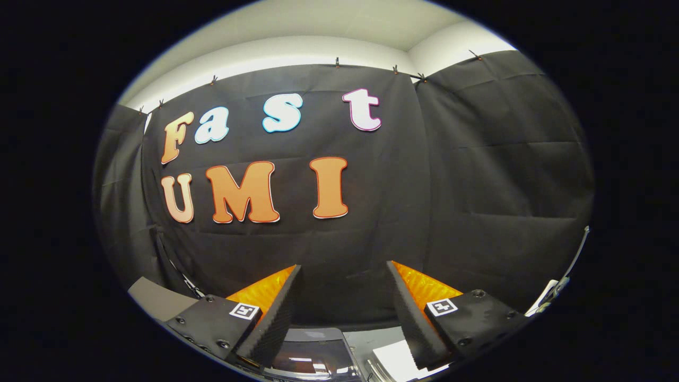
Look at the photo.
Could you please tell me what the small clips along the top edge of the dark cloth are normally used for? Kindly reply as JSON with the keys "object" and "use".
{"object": "clip", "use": "holding fabric or other items in place"}
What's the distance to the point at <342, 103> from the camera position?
The estimated depth of the point at <342, 103> from the camera is 795 mm.
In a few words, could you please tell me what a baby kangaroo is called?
A joey
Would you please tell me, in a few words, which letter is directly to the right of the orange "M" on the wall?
The letter "I"
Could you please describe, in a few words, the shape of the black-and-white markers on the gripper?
Roughly square
